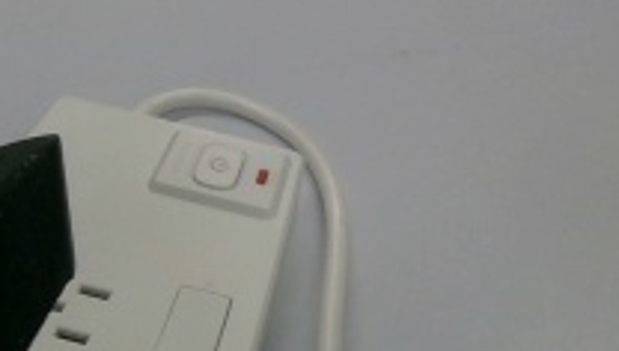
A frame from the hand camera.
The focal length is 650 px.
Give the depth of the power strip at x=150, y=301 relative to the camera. ~16.2 cm
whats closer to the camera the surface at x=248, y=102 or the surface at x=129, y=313 the surface at x=129, y=313
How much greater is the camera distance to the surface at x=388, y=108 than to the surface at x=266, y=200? ~8.8 cm
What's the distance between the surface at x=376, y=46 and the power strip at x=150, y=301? ~19.2 cm
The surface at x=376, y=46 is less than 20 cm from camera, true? nope
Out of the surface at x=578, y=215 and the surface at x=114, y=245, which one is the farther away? the surface at x=578, y=215
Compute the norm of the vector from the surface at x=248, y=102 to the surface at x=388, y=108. ~6.3 cm
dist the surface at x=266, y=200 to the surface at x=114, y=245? ~4.5 cm
